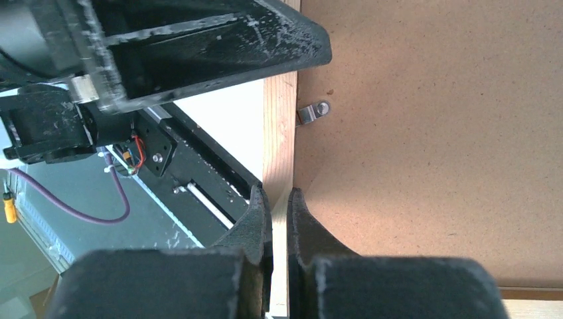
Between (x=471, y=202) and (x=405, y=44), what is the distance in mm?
98

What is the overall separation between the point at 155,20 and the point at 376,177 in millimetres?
131

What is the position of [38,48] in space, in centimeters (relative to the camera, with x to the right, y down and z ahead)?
(-10.4, -4.7, 12.0)

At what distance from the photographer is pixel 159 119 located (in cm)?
41.2

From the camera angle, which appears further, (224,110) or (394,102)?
(224,110)

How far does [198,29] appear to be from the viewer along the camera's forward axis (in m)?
0.11

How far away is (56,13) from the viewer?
10.2 centimetres

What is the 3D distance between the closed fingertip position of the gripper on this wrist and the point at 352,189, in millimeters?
43

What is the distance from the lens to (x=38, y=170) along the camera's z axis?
0.62m

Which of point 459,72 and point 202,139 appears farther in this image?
point 202,139

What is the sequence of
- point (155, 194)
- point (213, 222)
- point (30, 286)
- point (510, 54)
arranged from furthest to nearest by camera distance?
point (30, 286)
point (155, 194)
point (213, 222)
point (510, 54)

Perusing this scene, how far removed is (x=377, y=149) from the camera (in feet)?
0.52

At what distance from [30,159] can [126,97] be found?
31.4 centimetres

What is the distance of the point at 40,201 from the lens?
667 millimetres

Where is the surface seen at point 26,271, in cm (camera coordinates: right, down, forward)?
(-123.2, 53.6, 135.9)

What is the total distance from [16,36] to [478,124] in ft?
0.73

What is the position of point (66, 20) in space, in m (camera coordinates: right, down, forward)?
(-0.076, -0.049, 0.099)

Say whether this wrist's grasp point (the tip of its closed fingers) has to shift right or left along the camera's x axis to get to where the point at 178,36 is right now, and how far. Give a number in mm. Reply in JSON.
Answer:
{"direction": "left", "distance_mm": 38}

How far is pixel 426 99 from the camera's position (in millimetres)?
152

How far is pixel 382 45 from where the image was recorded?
0.482 feet

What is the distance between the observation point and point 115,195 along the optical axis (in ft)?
1.66

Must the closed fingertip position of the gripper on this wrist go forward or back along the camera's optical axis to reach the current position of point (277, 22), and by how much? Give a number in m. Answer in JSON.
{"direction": "back", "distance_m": 0.041}

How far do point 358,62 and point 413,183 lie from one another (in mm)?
75

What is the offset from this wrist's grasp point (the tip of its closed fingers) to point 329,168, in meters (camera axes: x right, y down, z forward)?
(0.027, -0.012, 0.011)

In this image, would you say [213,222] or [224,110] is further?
[213,222]

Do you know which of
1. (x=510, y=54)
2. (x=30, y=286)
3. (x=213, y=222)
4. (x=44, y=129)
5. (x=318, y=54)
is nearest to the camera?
(x=318, y=54)

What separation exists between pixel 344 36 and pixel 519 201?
0.453 feet
